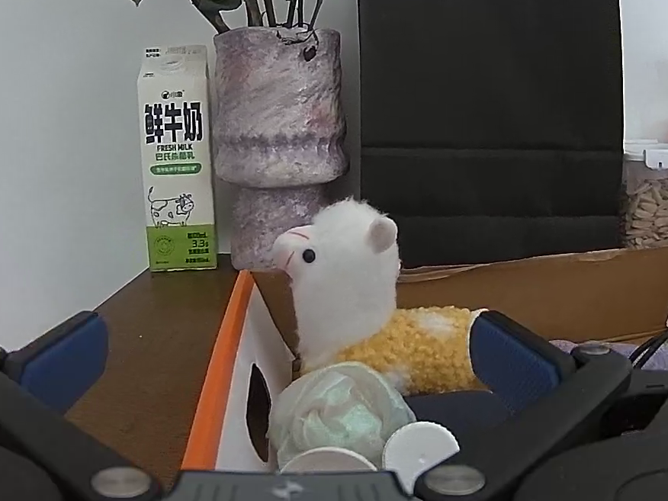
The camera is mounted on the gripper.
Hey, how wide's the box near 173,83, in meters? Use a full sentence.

The box near 173,83 is roughly 0.071 meters across.

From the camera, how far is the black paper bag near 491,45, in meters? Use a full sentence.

The camera is separated from the black paper bag near 491,45 by 0.491 meters.

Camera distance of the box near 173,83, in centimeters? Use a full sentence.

The box near 173,83 appears at a camera distance of 55.9 centimeters.

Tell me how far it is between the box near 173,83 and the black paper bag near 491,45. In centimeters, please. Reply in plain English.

Straight-line distance, the box near 173,83 to the black paper bag near 491,45: 31.0 centimeters.

